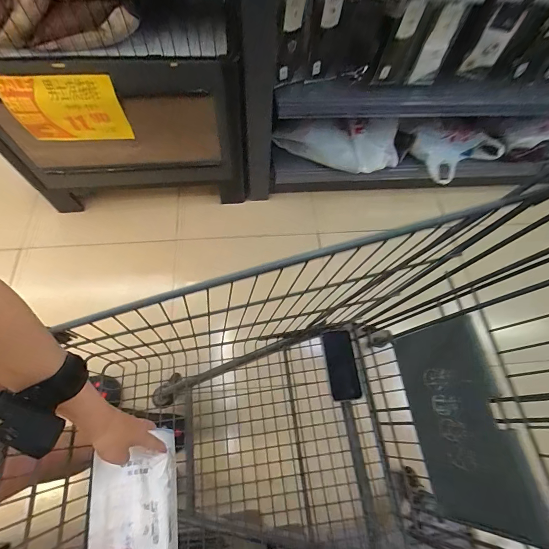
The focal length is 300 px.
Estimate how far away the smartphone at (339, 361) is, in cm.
66.3
